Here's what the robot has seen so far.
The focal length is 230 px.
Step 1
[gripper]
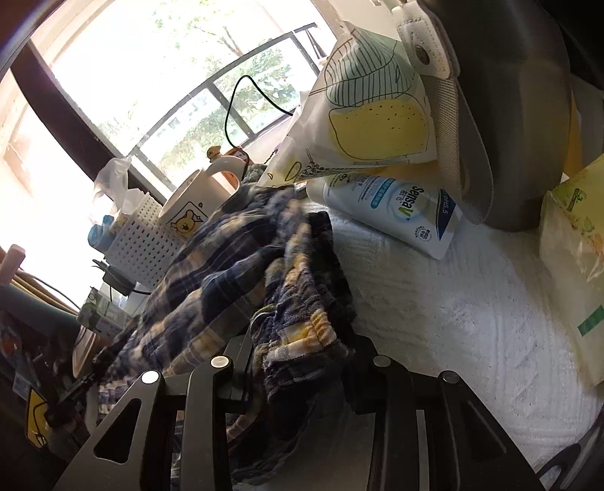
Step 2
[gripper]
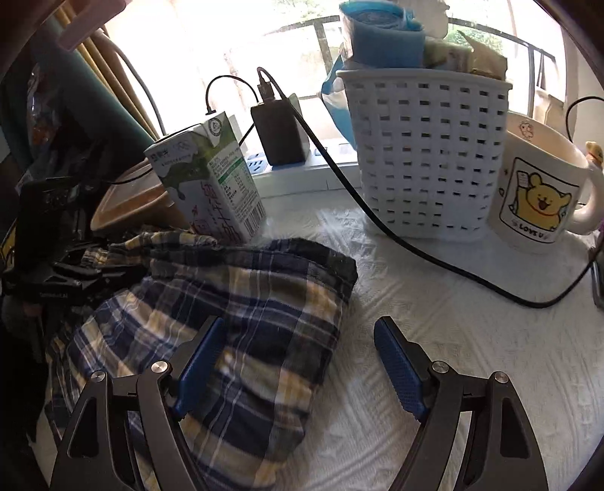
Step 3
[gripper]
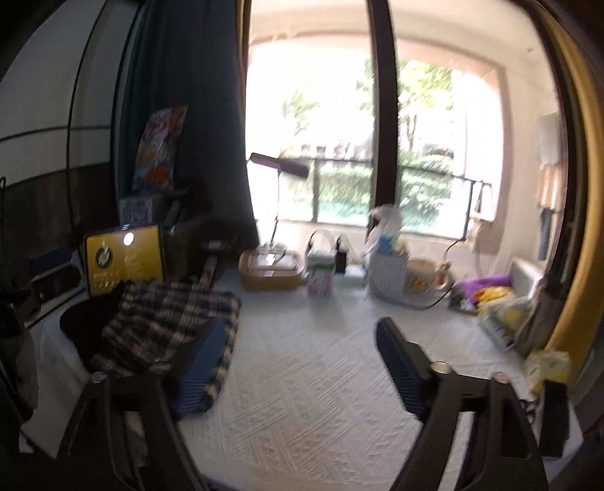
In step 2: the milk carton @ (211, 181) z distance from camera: 147 millimeters.
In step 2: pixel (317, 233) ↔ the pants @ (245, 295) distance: 94 millimeters.
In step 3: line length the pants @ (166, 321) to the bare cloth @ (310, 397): 263 millimeters.
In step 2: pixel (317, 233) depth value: 191 millimeters.
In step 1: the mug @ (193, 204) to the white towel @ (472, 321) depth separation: 160 millimeters.
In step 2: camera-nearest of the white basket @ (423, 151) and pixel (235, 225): The white basket @ (423, 151).
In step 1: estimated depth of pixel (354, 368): 73 millimeters.
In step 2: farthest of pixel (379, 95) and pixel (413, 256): Pixel (413, 256).
